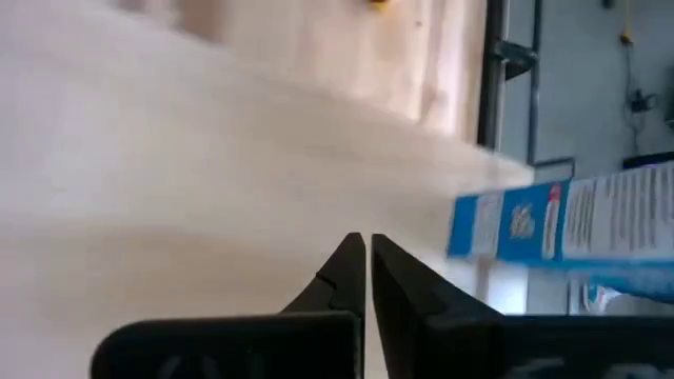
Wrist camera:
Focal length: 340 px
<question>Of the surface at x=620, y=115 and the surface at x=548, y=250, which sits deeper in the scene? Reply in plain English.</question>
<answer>the surface at x=620, y=115</answer>
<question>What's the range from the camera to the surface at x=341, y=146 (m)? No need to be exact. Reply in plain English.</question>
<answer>Approximately 0.19m.</answer>
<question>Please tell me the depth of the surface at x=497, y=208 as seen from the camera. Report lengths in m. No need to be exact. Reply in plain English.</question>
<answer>That's 0.18m.</answer>
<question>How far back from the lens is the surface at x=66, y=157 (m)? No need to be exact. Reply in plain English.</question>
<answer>Around 0.13m.</answer>
